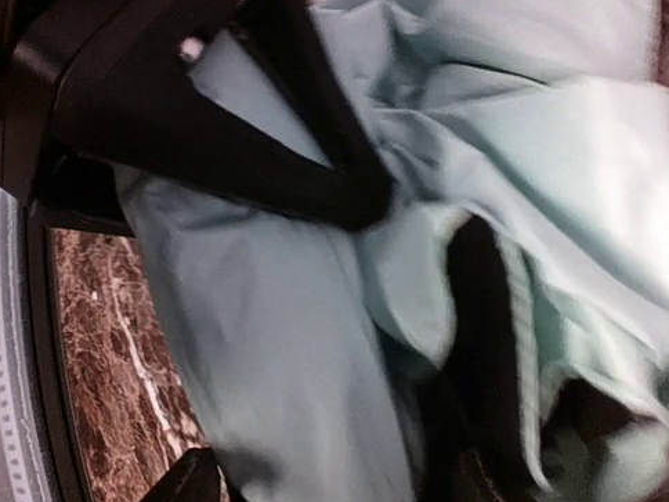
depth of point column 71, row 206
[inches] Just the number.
4.3
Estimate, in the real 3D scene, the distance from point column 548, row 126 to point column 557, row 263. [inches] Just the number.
1.3
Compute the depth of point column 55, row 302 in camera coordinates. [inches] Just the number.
9.8
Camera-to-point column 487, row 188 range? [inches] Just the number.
3.8
